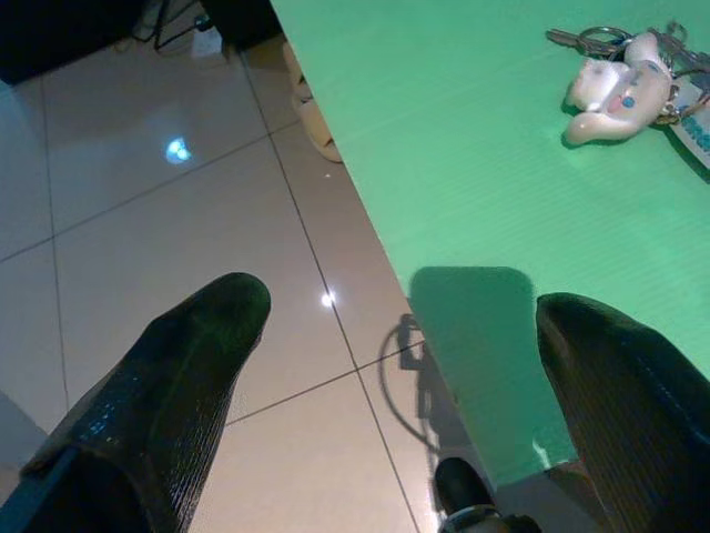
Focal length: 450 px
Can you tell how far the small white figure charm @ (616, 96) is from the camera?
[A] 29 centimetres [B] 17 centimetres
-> B
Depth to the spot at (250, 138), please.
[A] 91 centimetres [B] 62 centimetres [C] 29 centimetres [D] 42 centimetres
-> A
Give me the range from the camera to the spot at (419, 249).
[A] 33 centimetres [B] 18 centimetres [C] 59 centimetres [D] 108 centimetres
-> B
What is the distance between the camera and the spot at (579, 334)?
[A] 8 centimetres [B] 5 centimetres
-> A
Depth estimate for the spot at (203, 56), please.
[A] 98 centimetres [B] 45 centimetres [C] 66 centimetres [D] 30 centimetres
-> A
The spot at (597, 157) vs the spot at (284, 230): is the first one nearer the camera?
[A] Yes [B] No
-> A
